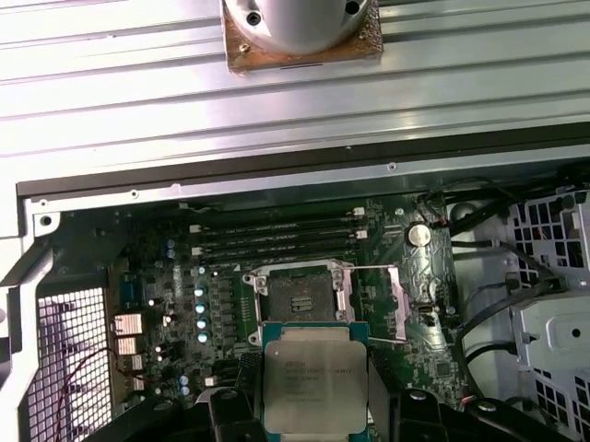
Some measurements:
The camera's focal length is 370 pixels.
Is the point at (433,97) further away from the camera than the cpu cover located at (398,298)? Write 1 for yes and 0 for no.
1
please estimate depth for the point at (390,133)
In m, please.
0.364 m
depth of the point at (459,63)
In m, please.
0.367 m
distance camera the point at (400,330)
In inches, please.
11.2 in
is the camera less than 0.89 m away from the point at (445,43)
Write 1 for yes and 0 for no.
1
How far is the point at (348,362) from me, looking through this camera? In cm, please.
15.0 cm
